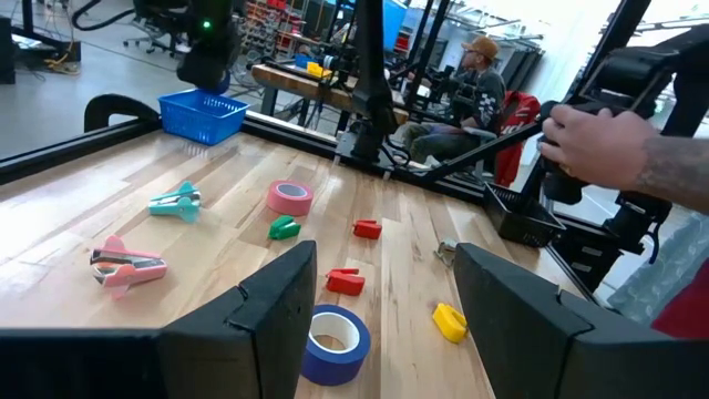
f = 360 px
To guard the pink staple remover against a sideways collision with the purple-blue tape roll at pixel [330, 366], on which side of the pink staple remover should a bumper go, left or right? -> right
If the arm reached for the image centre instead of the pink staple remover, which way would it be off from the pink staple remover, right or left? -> right
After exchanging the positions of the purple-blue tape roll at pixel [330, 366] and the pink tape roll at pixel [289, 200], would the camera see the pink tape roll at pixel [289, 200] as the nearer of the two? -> yes
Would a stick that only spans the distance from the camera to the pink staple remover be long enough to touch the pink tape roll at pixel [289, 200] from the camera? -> no
